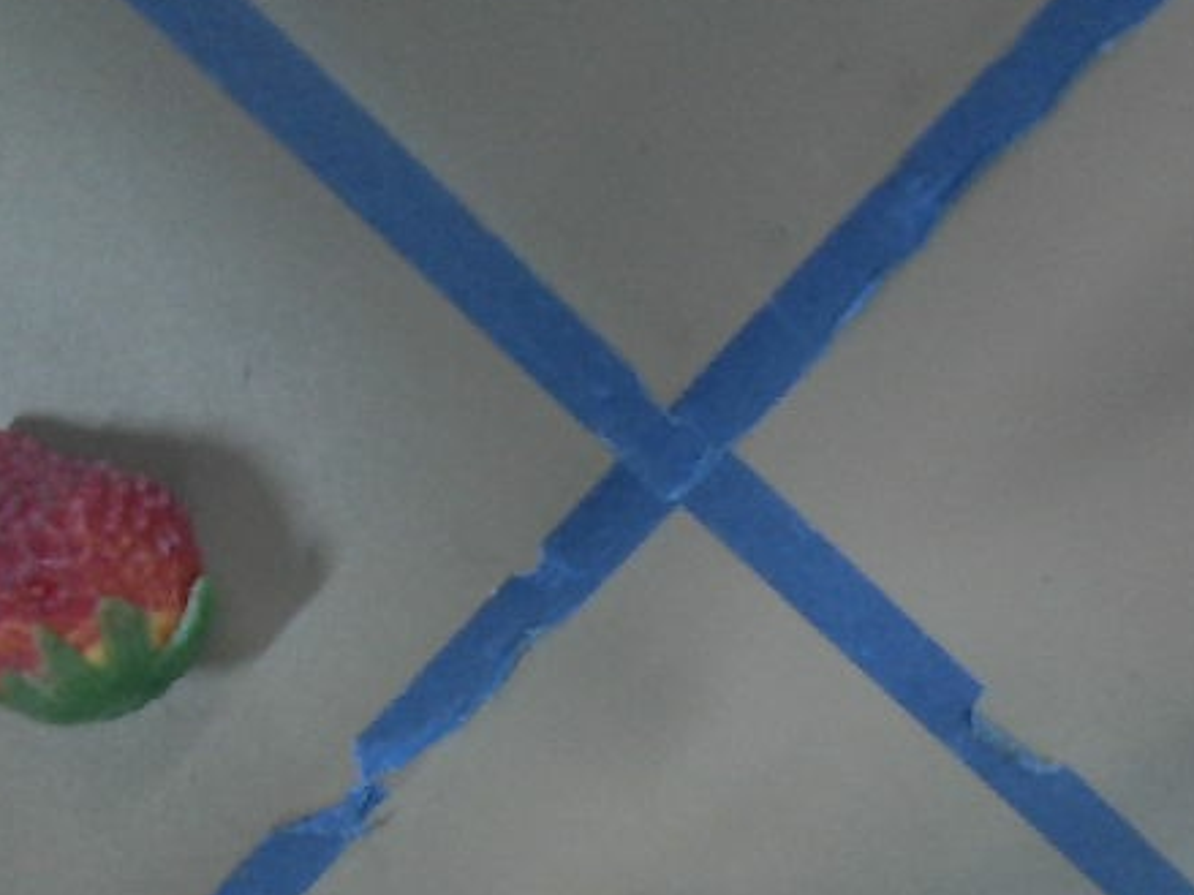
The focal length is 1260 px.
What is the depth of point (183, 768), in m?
0.177
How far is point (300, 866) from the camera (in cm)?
18.2
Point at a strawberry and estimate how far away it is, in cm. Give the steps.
Location: (66, 594)
Edge pixels: (16, 707), (104, 464)
Span in pixels = √((104 − 16)² + (707 − 464)²) = 258 px
Real span ≈ 3.0 cm
Depth = focal length × real span ÷ span in pixels = 1260 × 3.0 ÷ 258 = 14.7 cm
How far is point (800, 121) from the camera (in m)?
0.151
